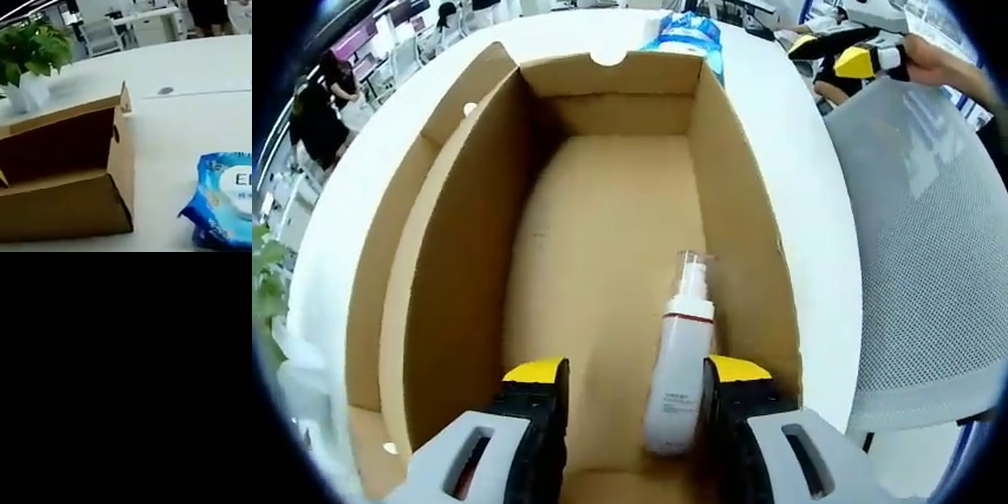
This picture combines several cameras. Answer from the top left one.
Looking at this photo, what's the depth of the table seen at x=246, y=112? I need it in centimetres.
Roughly 40.8 centimetres.
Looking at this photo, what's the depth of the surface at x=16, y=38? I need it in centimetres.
Roughly 64.4 centimetres.
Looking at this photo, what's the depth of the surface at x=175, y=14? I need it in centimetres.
Roughly 311.5 centimetres.
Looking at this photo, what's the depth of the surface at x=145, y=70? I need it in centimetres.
Roughly 77.6 centimetres.
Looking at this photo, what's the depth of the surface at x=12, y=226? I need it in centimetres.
Roughly 26.0 centimetres.
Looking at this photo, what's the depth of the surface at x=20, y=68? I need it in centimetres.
Roughly 66.5 centimetres.
